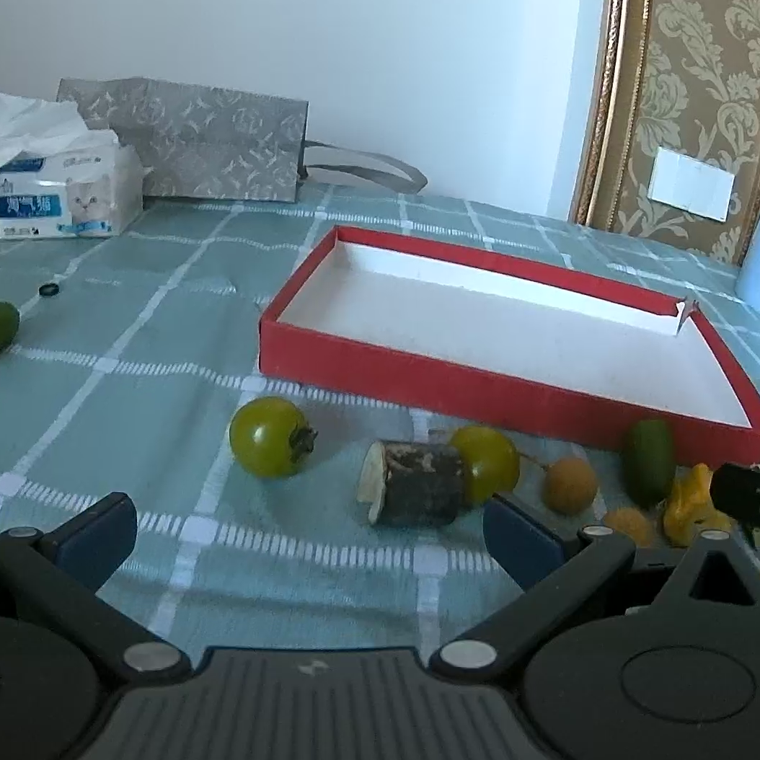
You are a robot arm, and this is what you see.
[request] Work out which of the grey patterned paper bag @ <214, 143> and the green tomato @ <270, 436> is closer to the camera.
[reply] green tomato
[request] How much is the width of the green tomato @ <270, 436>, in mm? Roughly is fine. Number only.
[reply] 34
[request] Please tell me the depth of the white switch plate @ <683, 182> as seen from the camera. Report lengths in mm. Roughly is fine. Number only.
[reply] 687
